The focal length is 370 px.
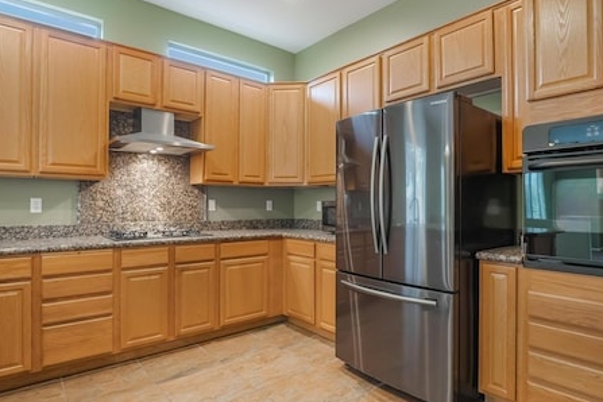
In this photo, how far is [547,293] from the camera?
1.83 metres

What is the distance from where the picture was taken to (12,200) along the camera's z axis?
9.31ft

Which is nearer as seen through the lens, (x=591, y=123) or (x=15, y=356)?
(x=591, y=123)

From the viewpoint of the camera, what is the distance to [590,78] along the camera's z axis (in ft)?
5.76

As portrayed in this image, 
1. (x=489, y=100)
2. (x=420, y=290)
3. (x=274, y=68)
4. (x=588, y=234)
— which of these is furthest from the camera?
(x=274, y=68)

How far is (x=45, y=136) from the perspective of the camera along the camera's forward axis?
107 inches

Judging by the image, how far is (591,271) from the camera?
170 cm

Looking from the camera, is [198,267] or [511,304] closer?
[511,304]

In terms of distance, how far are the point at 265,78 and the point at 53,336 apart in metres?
3.25

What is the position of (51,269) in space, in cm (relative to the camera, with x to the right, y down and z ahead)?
(-161, 44, 247)

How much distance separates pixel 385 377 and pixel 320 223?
6.53ft

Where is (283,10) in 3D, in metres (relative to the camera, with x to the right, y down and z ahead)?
(-0.16, -1.84, 3.61)

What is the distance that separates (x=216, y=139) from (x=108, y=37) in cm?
123

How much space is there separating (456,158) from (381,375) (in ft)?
4.69

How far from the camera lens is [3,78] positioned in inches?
101

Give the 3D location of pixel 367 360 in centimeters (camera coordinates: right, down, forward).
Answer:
(44, 106, 244)

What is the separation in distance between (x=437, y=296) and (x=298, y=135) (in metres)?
2.23

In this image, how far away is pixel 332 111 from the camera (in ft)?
11.5

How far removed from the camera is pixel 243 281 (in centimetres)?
336

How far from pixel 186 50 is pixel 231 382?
122 inches

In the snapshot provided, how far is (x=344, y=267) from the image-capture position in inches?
104

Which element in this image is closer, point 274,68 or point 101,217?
point 101,217

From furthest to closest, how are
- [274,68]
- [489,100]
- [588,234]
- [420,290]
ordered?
[274,68]
[489,100]
[420,290]
[588,234]
